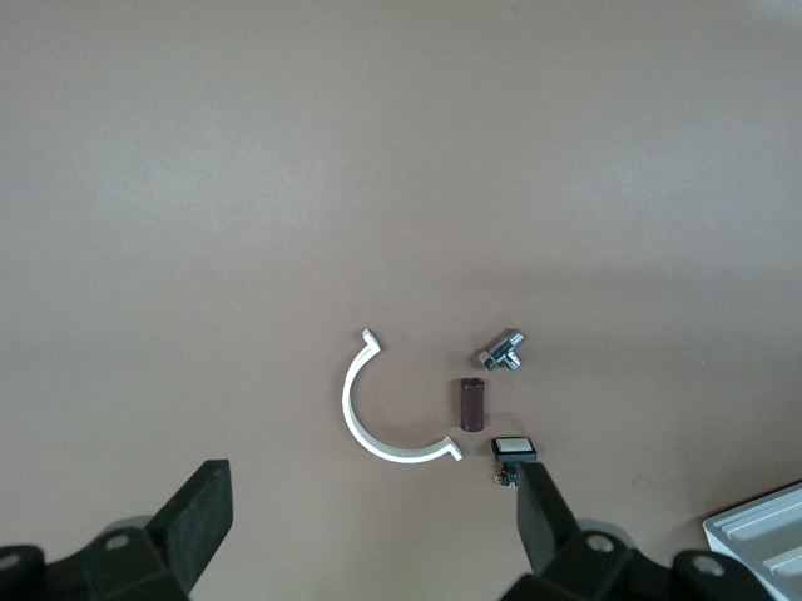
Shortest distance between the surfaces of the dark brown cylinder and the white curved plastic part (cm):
1.8 cm
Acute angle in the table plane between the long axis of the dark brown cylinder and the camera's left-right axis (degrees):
89 degrees
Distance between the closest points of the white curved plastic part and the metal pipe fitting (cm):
9.3 cm
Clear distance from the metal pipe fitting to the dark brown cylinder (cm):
1.8 cm
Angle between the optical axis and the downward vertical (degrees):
9 degrees
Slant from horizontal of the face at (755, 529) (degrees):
9 degrees
